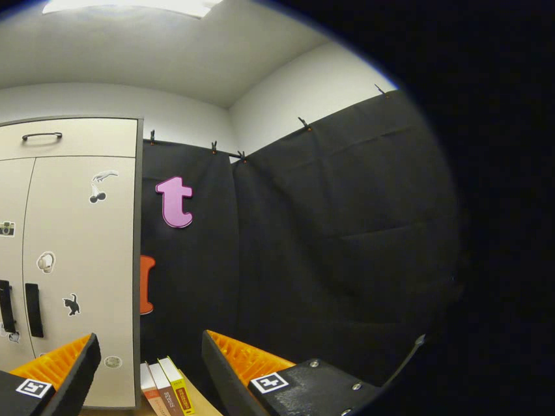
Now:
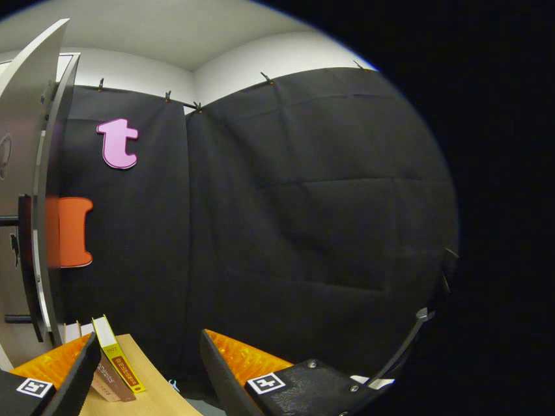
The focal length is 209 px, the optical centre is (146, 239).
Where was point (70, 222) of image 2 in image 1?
hidden
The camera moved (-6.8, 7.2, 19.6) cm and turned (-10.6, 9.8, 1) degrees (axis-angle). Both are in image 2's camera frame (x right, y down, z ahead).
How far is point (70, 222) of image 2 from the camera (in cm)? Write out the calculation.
Match in image 1: hidden, so can't triangulate
Depth ≈ 81.1 cm
